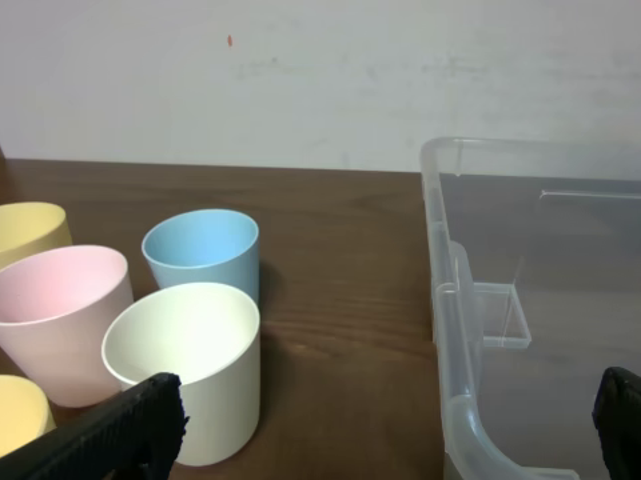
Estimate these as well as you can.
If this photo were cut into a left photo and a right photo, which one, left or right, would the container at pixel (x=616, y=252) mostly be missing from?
Left.
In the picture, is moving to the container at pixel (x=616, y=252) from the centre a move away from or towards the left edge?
Away from.
